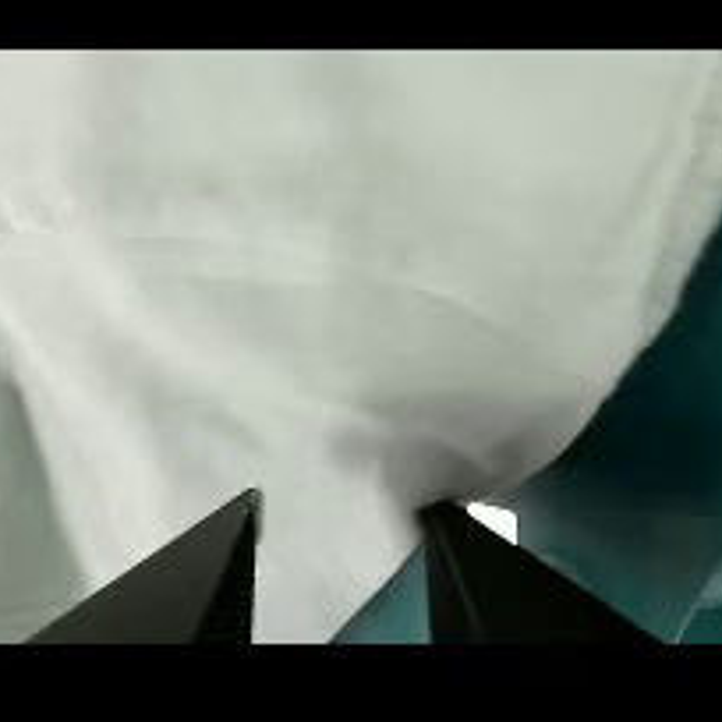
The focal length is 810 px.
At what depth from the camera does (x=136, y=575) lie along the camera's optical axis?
4.75 inches

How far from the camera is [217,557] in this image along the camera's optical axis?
0.425 ft

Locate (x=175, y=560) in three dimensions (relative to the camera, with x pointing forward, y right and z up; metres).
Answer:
(0.127, -0.030, -0.032)

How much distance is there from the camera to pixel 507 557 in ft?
0.44

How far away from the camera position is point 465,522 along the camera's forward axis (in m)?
0.15

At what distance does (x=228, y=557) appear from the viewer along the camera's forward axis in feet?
0.43

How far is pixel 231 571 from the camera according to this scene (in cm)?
13.4

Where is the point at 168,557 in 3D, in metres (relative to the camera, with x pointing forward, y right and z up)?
(0.128, -0.031, -0.032)

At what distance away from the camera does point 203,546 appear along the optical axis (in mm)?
133

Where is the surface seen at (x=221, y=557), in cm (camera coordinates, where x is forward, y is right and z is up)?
(13.0, -2.3, -3.2)

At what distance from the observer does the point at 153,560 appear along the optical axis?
0.415 feet

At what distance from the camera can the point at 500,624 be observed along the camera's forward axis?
11.6cm
